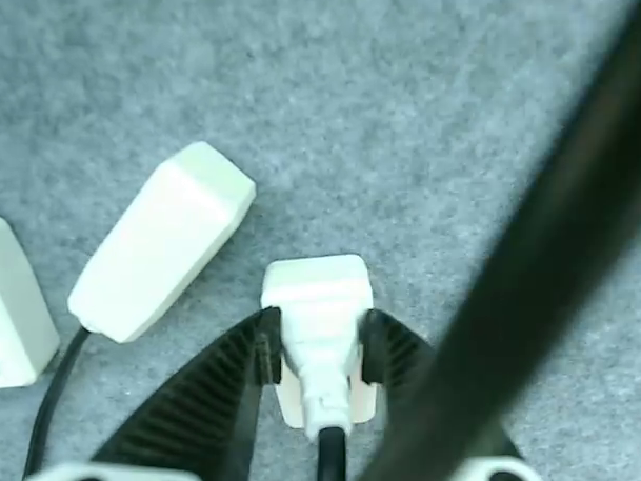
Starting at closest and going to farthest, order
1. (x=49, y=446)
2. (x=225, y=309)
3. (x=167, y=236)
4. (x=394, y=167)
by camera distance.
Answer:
(x=167, y=236) < (x=394, y=167) < (x=225, y=309) < (x=49, y=446)

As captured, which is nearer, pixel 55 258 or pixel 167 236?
pixel 167 236

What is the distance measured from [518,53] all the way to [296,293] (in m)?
0.081

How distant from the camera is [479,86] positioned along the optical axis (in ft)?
0.387

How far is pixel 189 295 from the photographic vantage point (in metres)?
0.147

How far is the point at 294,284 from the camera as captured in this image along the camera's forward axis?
126mm

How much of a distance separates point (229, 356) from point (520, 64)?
0.098 metres

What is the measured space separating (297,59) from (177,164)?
0.040 metres

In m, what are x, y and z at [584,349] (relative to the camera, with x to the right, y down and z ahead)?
(0.086, 0.035, 0.153)

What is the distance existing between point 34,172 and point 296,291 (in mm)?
79

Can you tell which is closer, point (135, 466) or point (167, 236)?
point (135, 466)

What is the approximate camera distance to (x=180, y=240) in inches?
4.23

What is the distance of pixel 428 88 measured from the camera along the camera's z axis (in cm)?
11.9

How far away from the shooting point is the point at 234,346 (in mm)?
111

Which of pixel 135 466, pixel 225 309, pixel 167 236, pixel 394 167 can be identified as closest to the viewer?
pixel 135 466

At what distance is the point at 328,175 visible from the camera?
12.9 cm

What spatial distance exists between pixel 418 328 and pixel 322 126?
71mm

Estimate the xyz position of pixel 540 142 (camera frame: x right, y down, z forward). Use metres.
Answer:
(0.057, -0.026, 0.124)

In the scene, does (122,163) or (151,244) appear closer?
(151,244)

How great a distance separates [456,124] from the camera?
0.122m

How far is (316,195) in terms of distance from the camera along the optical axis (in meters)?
0.132

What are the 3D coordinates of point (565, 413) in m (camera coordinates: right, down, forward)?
(0.086, 0.061, 0.166)

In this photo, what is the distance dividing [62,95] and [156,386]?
0.098 meters
